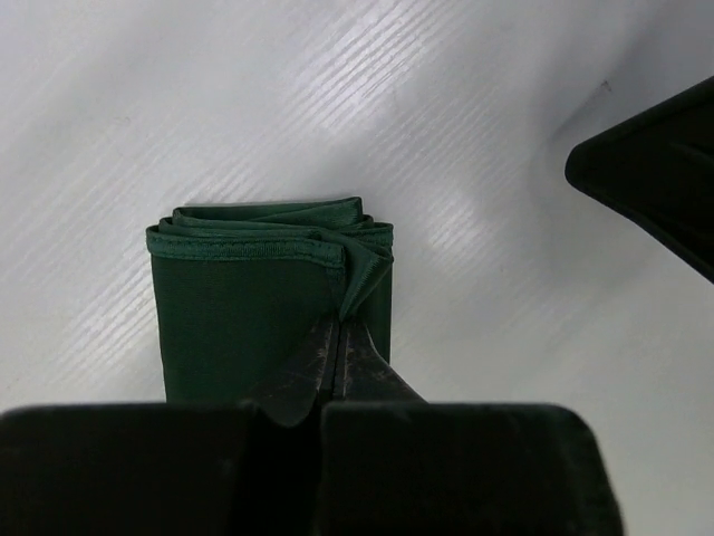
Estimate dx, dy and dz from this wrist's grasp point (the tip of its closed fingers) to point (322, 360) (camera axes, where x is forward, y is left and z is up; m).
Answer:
(-0.050, 0.003, -0.003)

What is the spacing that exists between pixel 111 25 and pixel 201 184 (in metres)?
0.06

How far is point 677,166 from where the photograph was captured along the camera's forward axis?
114 mm

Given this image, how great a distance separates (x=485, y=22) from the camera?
153mm

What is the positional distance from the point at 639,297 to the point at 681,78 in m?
0.09

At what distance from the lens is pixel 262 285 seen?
152 millimetres

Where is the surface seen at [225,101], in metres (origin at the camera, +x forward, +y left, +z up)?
(0.151, 0.047, 0.060)

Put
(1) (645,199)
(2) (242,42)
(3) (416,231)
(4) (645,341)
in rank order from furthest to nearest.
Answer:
(4) (645,341) → (3) (416,231) → (2) (242,42) → (1) (645,199)

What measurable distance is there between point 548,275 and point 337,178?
0.311 ft

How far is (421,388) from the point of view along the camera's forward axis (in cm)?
18.6

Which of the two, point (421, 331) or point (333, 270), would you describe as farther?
point (421, 331)

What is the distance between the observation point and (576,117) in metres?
0.17

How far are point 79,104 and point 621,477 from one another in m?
0.28

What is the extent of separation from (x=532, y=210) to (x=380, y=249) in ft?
0.22

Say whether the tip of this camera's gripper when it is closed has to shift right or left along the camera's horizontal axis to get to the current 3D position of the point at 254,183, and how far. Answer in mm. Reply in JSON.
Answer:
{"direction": "left", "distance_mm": 32}

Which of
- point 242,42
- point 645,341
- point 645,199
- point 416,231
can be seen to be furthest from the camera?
point 645,341

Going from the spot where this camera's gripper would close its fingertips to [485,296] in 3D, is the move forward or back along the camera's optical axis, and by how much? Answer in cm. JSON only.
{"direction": "forward", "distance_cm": 2.9}

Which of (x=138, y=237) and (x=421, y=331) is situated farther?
(x=421, y=331)

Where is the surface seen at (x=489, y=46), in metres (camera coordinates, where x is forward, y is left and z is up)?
(0.155, -0.046, 0.082)

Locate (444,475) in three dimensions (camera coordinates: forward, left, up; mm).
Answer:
(31, -6, -14)

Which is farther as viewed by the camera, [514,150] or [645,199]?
[514,150]

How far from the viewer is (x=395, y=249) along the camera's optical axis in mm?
170

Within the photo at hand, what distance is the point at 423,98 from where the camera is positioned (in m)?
0.16

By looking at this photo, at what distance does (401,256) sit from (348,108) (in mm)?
58

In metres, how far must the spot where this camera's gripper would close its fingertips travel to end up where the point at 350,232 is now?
0.03

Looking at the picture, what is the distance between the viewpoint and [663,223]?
4.76 inches

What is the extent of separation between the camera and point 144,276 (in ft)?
0.53
